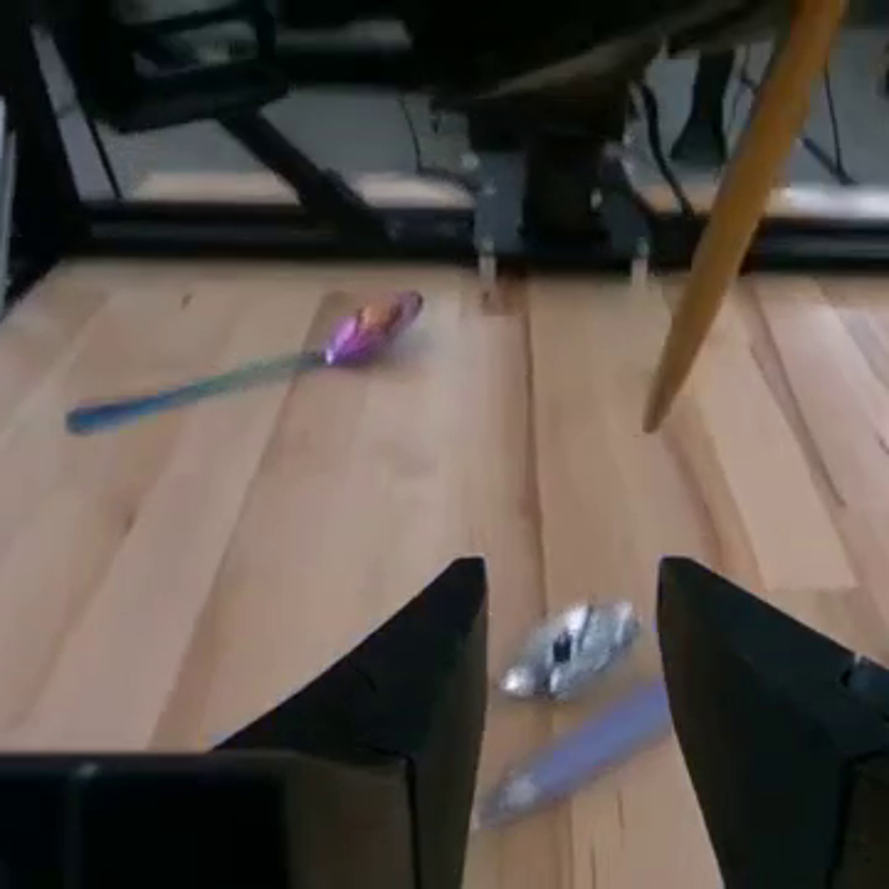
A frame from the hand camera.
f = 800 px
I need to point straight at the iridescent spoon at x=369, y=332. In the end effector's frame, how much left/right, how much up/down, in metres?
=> 0.094 meters to the left, 0.046 meters down
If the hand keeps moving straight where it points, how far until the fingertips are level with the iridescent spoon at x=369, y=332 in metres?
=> ~0.372 meters
